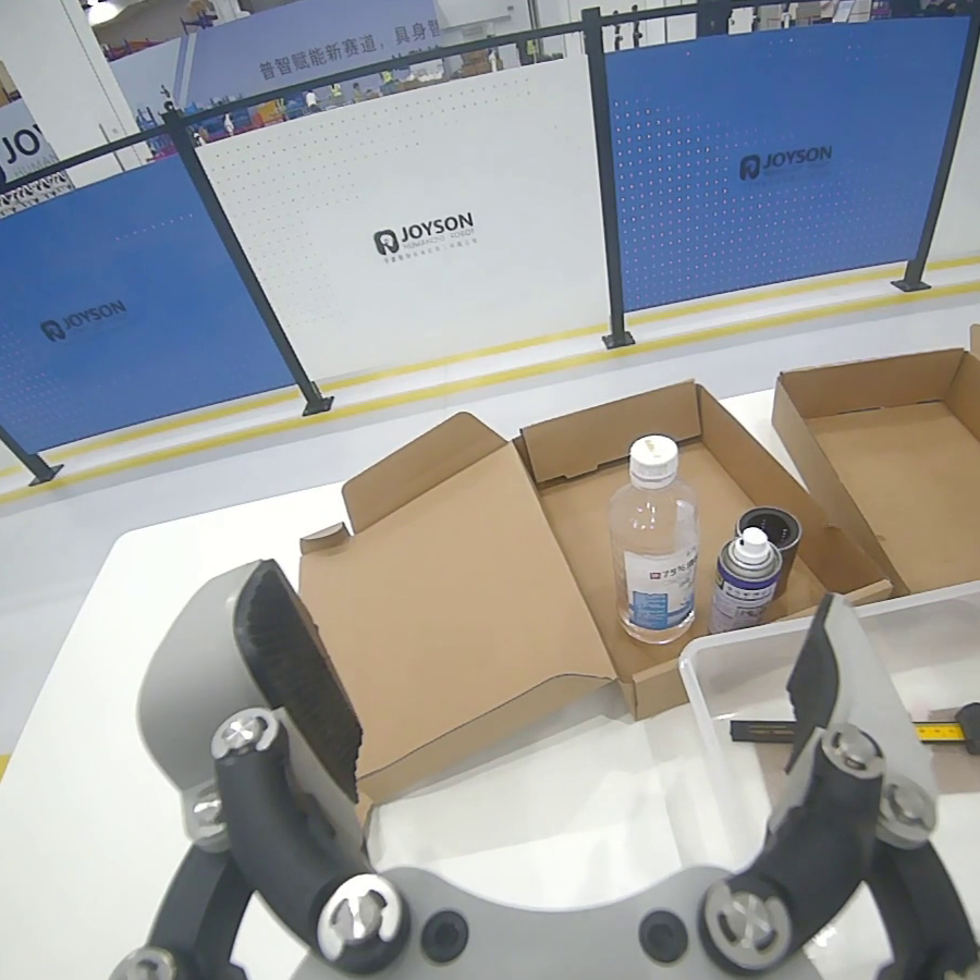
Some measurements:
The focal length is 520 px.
Question: What displacement of the bottle at <653, 519>, in camera-frame left/right, up/down and forward/back, would make it coincide with the spray can at <750, 563>? Use centimeters.
Answer: right: 7.0, down: 2.9, forward: 1.1

Question: The bottle at <653, 519> wider than 10 cm? Yes or no?
Answer: no

